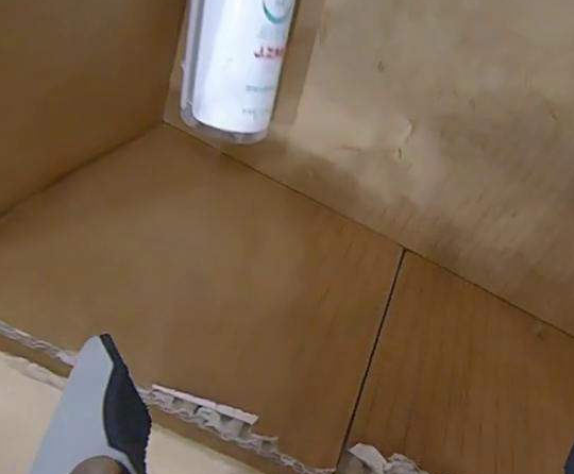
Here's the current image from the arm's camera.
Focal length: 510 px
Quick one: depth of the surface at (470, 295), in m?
Close to 0.262 meters.
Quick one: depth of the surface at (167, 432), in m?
Close to 0.160 meters.
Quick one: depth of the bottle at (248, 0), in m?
Close to 0.210 meters.
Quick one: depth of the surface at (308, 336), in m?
Close to 0.203 meters.
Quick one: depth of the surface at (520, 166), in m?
Close to 0.233 meters.
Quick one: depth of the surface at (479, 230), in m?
Close to 0.256 meters.
